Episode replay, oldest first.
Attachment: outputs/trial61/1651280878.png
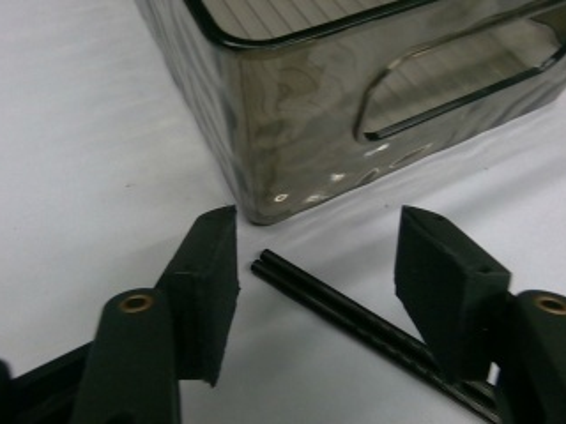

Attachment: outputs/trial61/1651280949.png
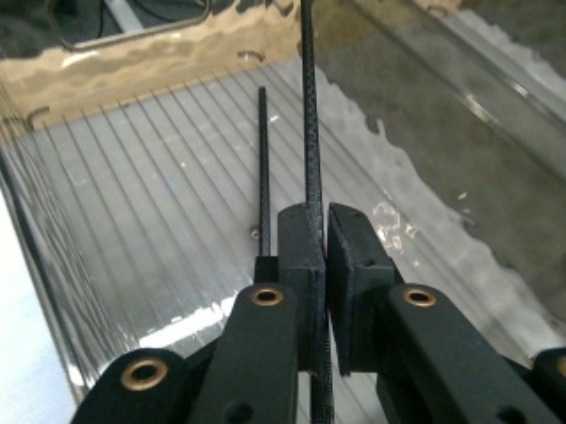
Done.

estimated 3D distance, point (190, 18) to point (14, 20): 87 mm
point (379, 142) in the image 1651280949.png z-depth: 201 mm
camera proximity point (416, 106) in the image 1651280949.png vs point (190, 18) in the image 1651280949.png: point (416, 106) in the image 1651280949.png
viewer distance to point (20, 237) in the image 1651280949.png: 98 mm
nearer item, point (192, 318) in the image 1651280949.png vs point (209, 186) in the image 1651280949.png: point (192, 318) in the image 1651280949.png
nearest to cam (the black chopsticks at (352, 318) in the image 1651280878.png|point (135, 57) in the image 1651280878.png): the black chopsticks at (352, 318) in the image 1651280878.png
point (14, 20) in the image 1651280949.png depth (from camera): 174 mm
